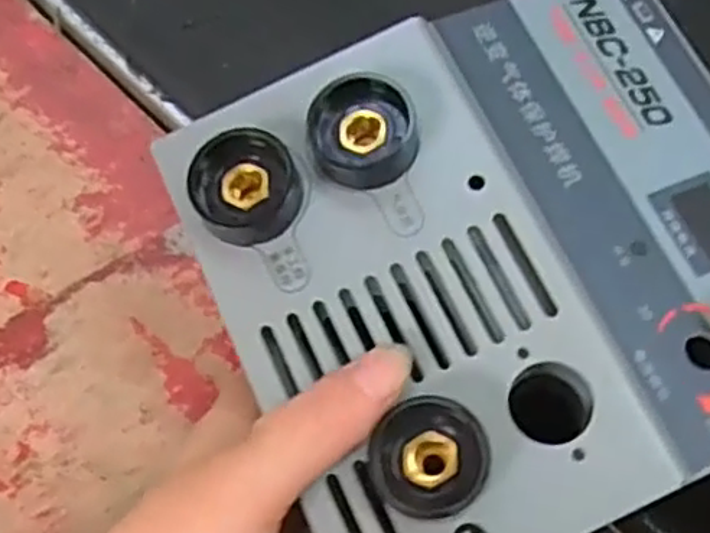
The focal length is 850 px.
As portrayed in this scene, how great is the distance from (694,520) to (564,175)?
5.36 inches

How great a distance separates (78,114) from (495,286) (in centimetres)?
23.8

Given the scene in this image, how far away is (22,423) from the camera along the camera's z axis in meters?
0.33

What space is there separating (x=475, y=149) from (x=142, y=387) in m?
0.17

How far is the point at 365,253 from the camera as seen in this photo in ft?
0.78

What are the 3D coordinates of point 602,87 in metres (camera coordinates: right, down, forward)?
(0.076, -0.054, 0.262)

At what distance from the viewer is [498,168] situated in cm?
24.3

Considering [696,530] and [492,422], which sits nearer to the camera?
[492,422]

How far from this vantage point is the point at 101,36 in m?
0.40

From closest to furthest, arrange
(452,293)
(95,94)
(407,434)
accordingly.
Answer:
(407,434) < (452,293) < (95,94)

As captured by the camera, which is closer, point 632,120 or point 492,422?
point 492,422

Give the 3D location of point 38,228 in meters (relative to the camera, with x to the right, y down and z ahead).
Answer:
(-0.133, -0.015, 0.366)

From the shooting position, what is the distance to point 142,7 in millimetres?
396

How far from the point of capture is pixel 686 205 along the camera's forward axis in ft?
0.81

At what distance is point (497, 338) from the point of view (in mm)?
226

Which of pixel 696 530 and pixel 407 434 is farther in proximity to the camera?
pixel 696 530

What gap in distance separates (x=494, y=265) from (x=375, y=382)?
0.158 ft

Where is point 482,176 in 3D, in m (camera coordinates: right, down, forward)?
(0.036, -0.025, 0.242)

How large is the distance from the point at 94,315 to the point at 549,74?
0.20 meters

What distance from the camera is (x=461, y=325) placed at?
22.8cm

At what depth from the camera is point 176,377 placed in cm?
33.9

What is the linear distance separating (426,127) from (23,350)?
0.19 meters

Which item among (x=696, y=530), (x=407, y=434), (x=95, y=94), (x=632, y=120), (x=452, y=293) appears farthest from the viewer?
(x=95, y=94)
